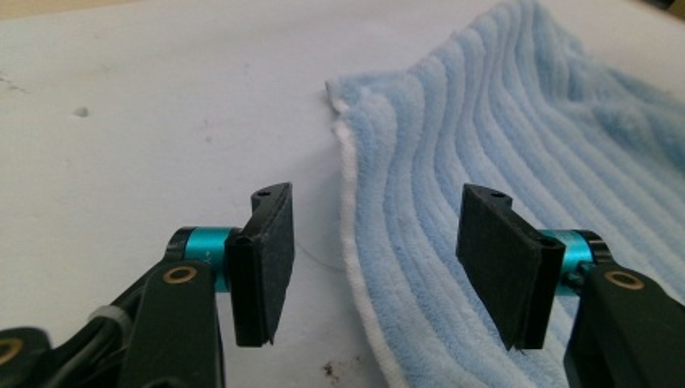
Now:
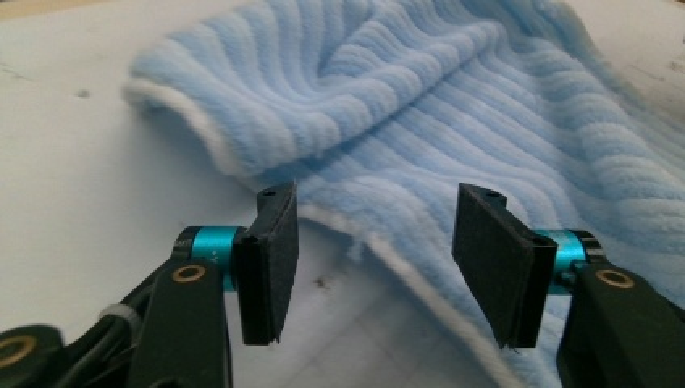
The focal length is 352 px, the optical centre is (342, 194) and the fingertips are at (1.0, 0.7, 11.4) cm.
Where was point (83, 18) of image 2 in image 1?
[91, 24]
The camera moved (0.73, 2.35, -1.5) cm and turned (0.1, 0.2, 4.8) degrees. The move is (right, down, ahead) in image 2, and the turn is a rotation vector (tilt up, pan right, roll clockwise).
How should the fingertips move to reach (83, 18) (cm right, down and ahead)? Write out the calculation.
In image 1: (91, 24)
Lens distortion: small
With the camera's turn undone = (91, 24) rotated by (-0.1, -0.2, -4.8) degrees = (76, 46)
Parallax in y = 46 - 18 = 28 px
Pixels from centre = 46 - 194 = -148 px
Depth = (focal length * move down - pixels from centre * move ahead) / parallax = (352 * 2.35 - (-148) * (-1.5)) / 28 = (827.2 - 222) / 28 = 605.2 / 28 = 21.6 cm
Right of the camera ≈ -16.1 cm
Down from the camera ≈ -10.9 cm
From the fingertips = (right, down, depth) - fingertips = (-16.1, -10.9, 21.6) - (1.0, 0.7, 11.4) = (-17.1, -11.6, 10.2) cm
Is that point where the fingertips would close? no
